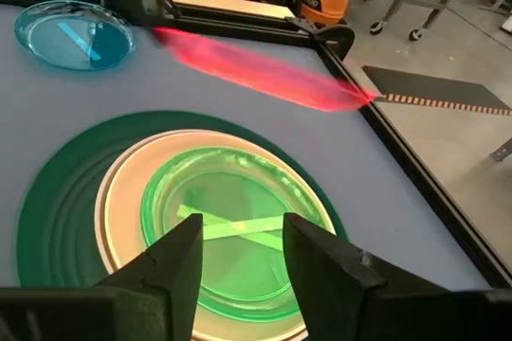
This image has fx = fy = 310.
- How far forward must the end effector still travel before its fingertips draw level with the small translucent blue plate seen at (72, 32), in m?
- 0.386 m
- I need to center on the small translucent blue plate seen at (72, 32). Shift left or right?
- Left
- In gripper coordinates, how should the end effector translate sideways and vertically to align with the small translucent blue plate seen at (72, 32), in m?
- Left 0.211 m; up 0.092 m
